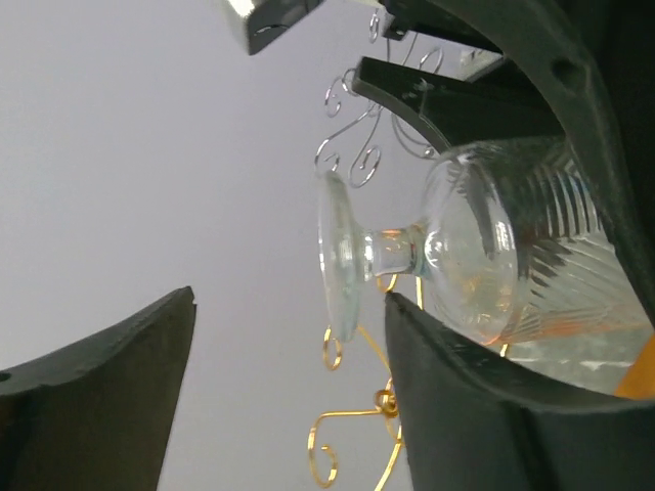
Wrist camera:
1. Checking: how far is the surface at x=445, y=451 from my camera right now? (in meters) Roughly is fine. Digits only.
0.09
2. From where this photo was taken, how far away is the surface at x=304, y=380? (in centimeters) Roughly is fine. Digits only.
68
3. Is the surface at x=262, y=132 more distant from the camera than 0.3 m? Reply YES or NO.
YES
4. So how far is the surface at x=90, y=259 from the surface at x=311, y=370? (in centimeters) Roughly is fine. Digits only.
36
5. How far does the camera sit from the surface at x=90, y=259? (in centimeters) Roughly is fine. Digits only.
59
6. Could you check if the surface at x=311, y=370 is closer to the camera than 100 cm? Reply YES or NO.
YES
